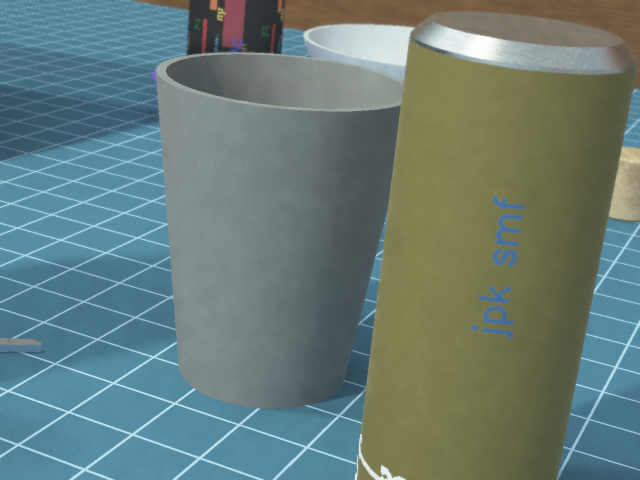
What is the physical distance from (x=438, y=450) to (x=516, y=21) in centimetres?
10.5

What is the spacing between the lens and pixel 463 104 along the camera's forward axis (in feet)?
0.792

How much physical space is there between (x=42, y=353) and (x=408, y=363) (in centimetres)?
15.6

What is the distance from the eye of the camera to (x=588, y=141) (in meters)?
0.243

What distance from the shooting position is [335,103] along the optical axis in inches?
14.87

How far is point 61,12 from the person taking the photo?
1.012 metres

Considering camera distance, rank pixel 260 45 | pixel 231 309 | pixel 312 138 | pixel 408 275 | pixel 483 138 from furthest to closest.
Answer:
pixel 260 45
pixel 231 309
pixel 312 138
pixel 408 275
pixel 483 138

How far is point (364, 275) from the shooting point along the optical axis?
34.9 cm

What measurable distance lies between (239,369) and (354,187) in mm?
69

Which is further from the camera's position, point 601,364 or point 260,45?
point 260,45

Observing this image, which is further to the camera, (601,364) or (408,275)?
(601,364)

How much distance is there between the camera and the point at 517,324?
25.5 cm

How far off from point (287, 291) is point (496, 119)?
11.2 centimetres

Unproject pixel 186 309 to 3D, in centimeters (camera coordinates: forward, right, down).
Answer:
(34.9, -4.2, 2.2)

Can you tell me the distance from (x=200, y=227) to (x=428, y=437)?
0.102 metres

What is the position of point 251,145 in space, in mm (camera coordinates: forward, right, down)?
(311, -19, -27)

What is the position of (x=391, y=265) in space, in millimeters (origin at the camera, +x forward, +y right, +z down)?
(268, 17, 6)

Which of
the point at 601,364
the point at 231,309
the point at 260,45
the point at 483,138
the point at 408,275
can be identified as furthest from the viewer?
the point at 260,45

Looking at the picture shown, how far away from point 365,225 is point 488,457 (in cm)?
9.3

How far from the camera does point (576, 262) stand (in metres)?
0.255

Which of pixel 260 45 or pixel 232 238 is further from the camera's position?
pixel 260 45

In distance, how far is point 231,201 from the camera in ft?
1.051

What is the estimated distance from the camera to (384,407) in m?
0.276
